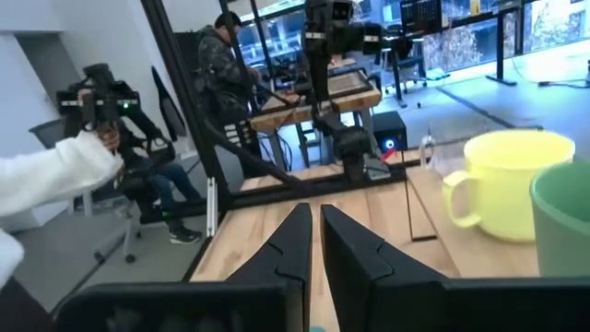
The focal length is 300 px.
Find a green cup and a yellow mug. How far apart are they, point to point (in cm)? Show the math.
Green cup: pixel (563, 217), depth ≈ 15.4 cm
Yellow mug: pixel (506, 184), depth ≈ 26.9 cm
Gap across the image ≈ 5.3 cm
Depth gap = 26.9 − 15.4 = 11.5 cm
Total distance = √(gap across the image² + depth gap²) = √(5.3² + 11.5²) = 12.7 cm
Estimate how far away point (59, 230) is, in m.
3.099
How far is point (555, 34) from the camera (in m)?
4.038
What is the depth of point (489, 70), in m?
4.350
